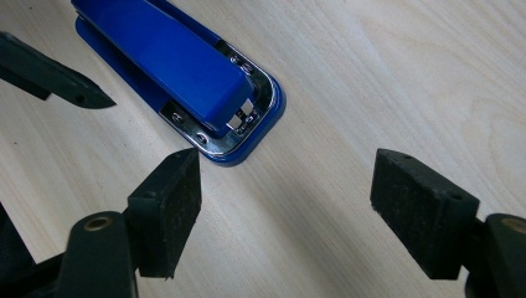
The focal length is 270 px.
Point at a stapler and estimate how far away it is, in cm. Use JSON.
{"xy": [211, 92], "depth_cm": 9.6}
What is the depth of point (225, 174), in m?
0.153
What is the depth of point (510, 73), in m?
0.143
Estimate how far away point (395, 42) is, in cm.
15.1
